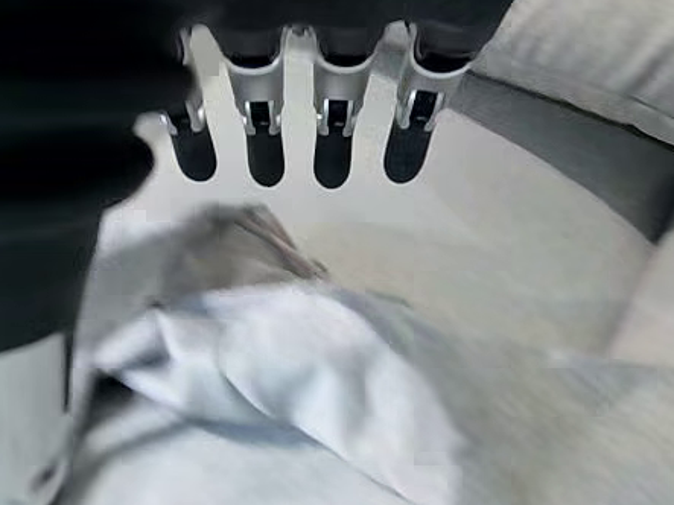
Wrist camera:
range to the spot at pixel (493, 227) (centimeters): 35.7
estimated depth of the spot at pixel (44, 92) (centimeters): 4.5
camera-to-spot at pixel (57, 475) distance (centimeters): 7.3
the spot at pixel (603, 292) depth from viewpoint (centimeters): 34.7
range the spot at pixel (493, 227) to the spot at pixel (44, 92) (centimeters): 34.1
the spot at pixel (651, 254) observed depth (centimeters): 36.3
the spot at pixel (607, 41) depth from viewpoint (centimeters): 29.0
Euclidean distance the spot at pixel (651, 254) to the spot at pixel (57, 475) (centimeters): 39.6
